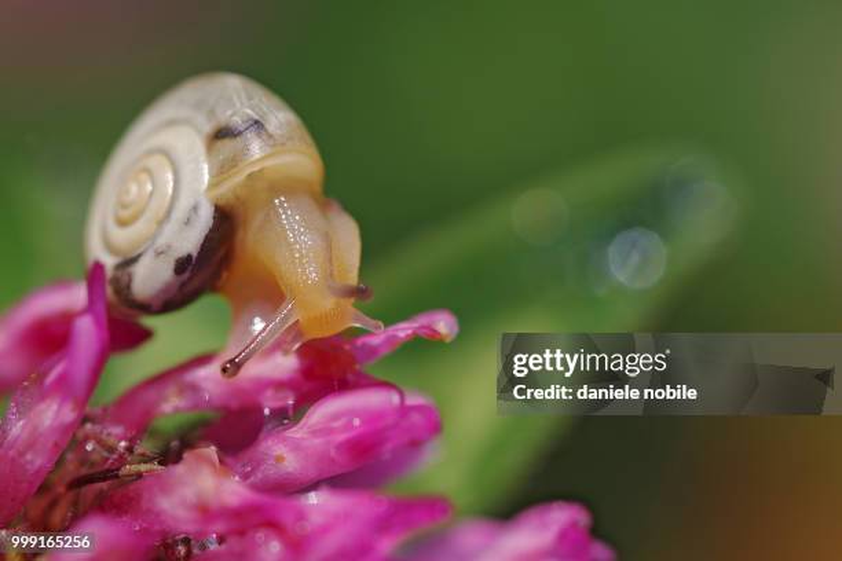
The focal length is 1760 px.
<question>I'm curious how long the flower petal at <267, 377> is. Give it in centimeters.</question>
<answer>1.1cm</answer>
